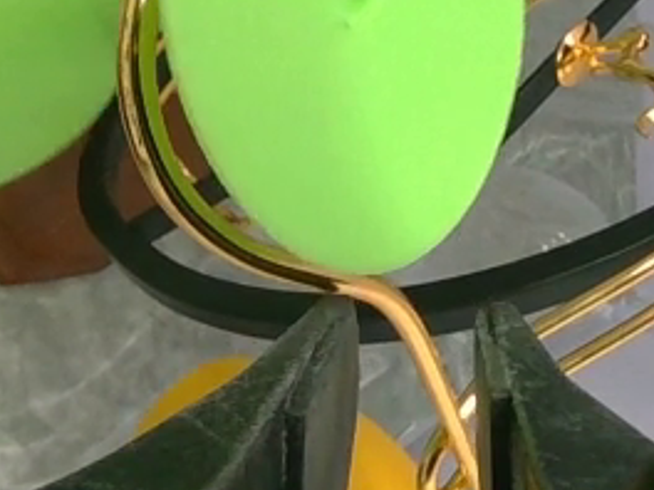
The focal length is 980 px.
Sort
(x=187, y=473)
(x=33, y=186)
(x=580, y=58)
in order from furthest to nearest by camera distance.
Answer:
1. (x=33, y=186)
2. (x=580, y=58)
3. (x=187, y=473)

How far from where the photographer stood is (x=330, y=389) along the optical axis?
0.12 metres

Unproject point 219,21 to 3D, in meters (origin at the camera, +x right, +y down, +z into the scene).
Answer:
(-0.012, -0.026, 0.112)

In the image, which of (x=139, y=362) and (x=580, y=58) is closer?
(x=580, y=58)

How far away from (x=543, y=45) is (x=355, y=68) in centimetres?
51.8

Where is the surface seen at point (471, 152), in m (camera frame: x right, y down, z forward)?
(0.023, -0.015, 0.151)

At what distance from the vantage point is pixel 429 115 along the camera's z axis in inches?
5.63

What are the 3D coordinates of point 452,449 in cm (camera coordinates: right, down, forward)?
(2.5, 4.0, 19.0)

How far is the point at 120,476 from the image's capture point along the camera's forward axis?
0.08 m

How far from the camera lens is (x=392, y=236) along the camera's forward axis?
143mm

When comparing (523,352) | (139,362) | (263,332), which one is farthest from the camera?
(139,362)

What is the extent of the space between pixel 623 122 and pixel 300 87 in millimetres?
634

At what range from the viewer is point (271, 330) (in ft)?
0.82

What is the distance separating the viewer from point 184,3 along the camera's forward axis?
0.11 m

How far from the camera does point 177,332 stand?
0.48m

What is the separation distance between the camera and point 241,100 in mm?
118

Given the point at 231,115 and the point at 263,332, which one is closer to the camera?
the point at 231,115

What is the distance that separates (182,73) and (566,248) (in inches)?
5.23

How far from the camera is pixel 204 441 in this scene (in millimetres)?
92

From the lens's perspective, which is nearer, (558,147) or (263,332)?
(263,332)

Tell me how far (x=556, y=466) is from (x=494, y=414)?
16 mm

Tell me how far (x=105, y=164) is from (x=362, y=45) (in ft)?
0.75
